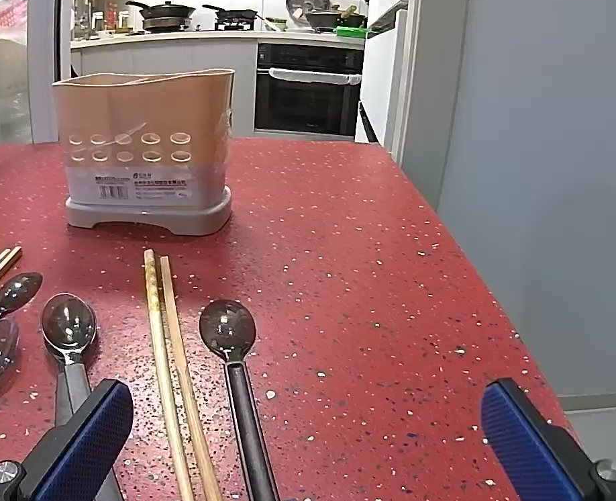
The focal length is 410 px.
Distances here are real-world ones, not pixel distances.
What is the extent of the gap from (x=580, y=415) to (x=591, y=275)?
0.449 metres

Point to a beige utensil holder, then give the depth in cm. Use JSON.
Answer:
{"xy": [145, 146], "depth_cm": 29.7}

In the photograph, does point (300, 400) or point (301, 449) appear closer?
point (301, 449)

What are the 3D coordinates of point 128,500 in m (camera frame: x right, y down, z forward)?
(-0.070, 0.097, 0.129)

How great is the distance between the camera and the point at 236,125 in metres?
2.016

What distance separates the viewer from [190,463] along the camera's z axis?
0.486 feet

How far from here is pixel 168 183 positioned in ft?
1.023

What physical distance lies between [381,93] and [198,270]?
2.123 feet

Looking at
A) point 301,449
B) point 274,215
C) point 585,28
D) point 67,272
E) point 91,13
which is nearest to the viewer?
point 301,449

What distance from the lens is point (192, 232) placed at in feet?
1.081

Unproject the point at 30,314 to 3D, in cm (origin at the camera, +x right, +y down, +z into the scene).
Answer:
(-18.0, 4.0, 22.2)

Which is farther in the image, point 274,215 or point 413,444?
point 274,215

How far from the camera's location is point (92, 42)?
5.997ft

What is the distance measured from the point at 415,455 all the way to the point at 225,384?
0.319 feet

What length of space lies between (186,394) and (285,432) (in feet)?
0.162

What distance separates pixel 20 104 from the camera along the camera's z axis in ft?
2.517

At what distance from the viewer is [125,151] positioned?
29.9cm

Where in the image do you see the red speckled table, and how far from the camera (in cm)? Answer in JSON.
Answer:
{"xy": [383, 277], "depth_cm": 29.5}

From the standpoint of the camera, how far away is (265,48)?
6.002ft
